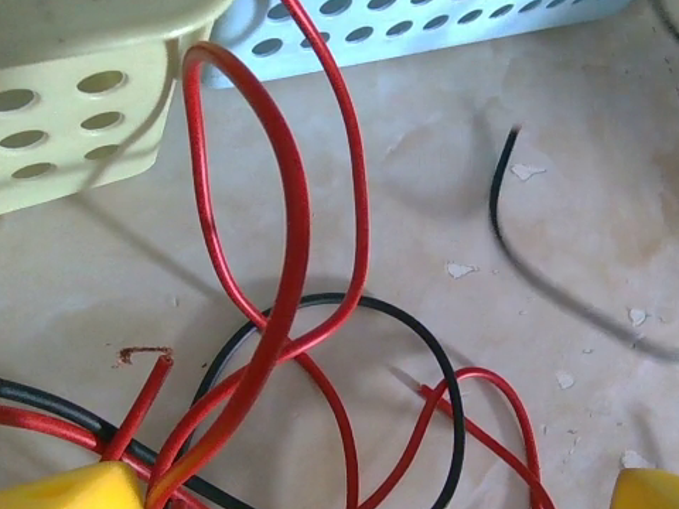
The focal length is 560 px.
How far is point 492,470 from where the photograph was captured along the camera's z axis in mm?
168

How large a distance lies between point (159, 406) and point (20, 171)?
0.063 m

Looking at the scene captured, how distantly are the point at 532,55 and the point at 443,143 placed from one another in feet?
0.219

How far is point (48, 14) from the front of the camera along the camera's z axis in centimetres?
7.1

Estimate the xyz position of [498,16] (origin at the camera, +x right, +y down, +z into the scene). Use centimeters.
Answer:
(5.6, -8.3, 19.5)

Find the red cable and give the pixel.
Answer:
(304,217)

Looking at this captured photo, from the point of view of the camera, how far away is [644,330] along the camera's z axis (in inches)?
8.18

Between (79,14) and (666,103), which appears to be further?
(666,103)

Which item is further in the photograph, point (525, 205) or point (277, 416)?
point (525, 205)

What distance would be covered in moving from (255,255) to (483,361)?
0.081m

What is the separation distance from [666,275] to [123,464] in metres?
0.217

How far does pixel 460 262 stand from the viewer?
0.610 feet

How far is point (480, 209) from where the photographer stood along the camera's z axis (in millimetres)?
196

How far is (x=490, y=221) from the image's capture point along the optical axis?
0.196 m

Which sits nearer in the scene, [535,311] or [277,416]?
[277,416]

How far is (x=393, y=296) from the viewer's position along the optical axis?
0.173m

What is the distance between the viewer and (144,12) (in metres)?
0.075

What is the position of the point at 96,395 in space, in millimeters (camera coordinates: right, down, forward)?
(-59, 34, 136)
